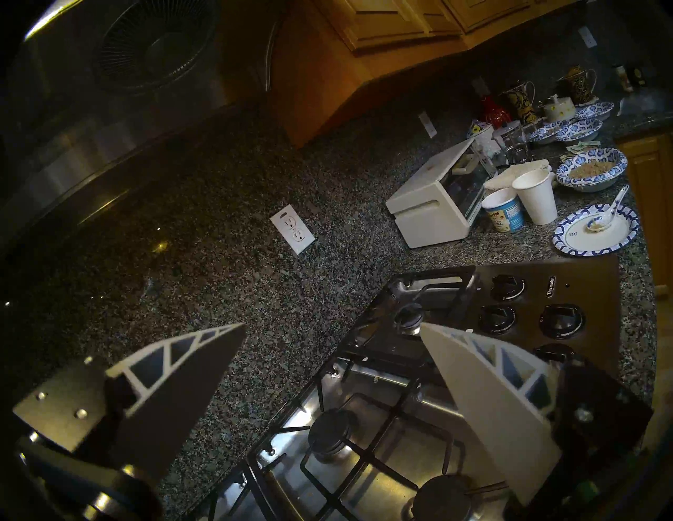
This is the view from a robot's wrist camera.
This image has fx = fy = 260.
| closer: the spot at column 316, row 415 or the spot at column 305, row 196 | The spot at column 316, row 415. |
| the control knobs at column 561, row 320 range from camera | 306 mm. |
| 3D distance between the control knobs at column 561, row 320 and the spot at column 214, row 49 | 704 mm. |
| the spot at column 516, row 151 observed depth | 736 mm. |
